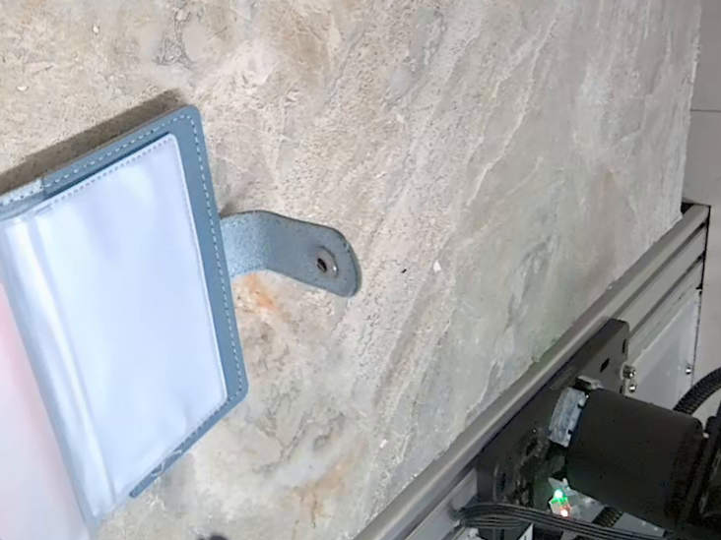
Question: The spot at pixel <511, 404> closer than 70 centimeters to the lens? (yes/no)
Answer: Yes.

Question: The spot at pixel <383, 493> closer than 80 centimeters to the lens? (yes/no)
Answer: Yes.

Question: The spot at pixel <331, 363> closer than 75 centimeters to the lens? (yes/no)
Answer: Yes.

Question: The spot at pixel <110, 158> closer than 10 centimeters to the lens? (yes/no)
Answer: No.

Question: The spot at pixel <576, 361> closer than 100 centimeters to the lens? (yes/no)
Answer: Yes.

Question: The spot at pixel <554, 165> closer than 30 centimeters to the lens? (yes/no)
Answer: No.

